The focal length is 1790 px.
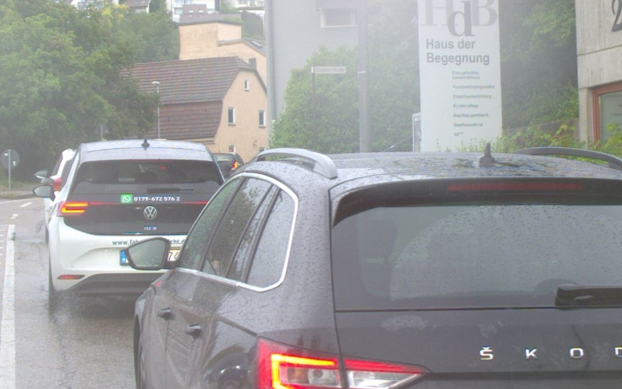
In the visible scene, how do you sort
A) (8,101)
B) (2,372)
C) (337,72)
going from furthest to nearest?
(8,101) → (337,72) → (2,372)

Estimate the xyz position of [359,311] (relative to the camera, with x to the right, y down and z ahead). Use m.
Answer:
(0.12, 0.30, 4.57)

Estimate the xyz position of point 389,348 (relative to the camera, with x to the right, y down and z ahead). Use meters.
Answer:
(0.20, 0.39, 4.58)

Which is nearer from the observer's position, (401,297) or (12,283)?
(401,297)

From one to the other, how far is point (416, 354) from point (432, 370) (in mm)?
120

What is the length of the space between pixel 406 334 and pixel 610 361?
0.51 metres

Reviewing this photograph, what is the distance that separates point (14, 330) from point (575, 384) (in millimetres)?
10477

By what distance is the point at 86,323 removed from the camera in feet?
49.0

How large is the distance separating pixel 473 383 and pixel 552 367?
8.4 inches

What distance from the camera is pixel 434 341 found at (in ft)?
15.3

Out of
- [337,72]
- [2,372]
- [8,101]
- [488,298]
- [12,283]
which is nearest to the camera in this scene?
[488,298]

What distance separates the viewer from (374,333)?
446 centimetres

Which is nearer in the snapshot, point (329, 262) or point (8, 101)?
point (329, 262)

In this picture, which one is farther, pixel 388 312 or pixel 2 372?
pixel 2 372

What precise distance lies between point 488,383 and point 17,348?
30.7ft

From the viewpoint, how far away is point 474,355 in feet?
14.6

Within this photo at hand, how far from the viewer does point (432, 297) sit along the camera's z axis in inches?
174

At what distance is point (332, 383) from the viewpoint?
4.57 metres

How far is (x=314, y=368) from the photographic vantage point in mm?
4608

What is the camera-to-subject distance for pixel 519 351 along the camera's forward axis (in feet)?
14.9

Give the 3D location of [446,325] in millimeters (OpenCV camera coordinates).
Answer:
(334, 321, 4438)

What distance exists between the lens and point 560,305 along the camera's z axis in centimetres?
450

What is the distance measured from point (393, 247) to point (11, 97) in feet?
223
